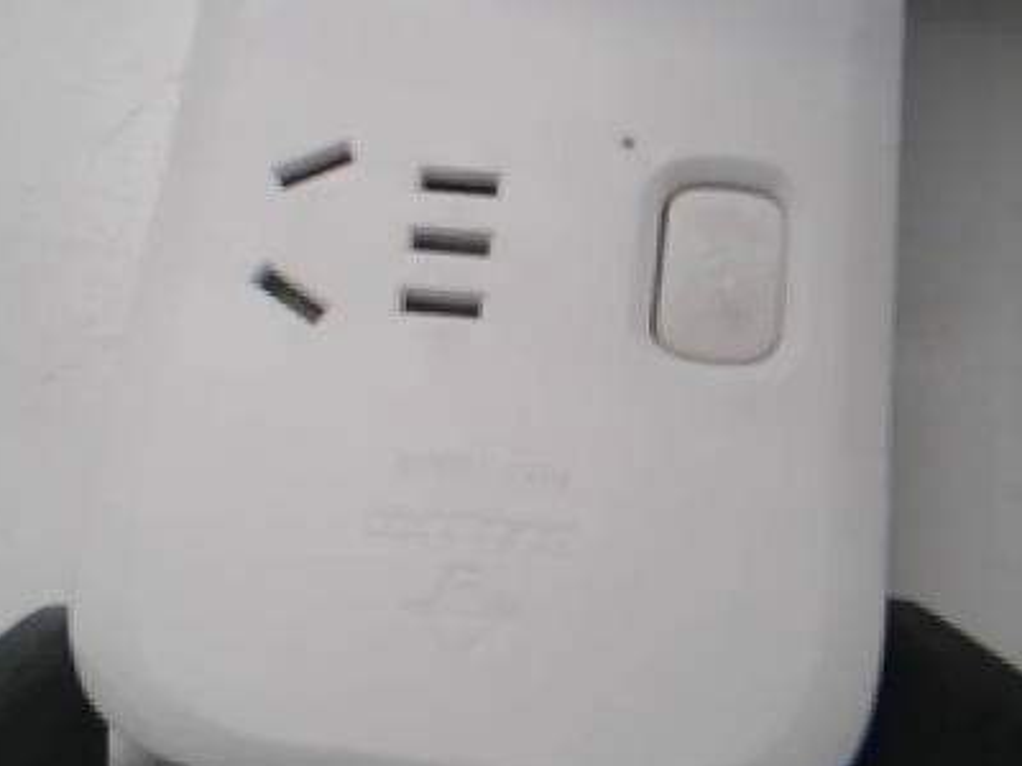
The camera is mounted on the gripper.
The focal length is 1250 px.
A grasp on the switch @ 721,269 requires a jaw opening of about 0.011m.
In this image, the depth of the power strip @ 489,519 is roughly 0.100m.
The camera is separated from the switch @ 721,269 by 0.108m.
